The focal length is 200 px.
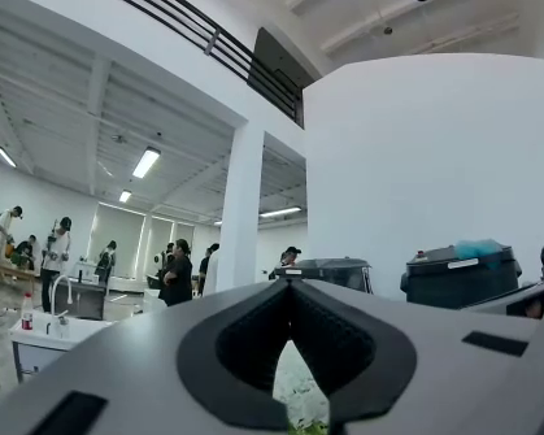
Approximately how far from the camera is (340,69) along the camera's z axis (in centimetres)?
230.2

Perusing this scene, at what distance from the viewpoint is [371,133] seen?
1858 mm

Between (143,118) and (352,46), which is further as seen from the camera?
(352,46)

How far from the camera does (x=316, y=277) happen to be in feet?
3.715

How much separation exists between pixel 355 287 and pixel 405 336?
118.5 centimetres

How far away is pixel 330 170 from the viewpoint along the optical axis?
85.03 inches

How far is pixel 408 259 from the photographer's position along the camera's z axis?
1475 mm

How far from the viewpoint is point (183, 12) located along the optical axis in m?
1.387

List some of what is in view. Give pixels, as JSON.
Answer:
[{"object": "flowers", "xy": [310, 426]}]

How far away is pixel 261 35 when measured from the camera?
301.5 centimetres

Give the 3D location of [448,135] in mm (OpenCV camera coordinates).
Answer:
(1637, -700, 1308)

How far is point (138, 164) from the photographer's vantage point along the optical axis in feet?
8.194

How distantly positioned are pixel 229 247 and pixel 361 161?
5.146 ft

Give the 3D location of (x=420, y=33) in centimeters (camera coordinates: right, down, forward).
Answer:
(383.9, -464.9, 288.2)

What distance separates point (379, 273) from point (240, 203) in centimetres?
136.1

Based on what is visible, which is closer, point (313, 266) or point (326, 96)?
point (313, 266)

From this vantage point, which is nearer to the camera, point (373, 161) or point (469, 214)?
point (469, 214)

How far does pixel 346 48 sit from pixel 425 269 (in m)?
5.870
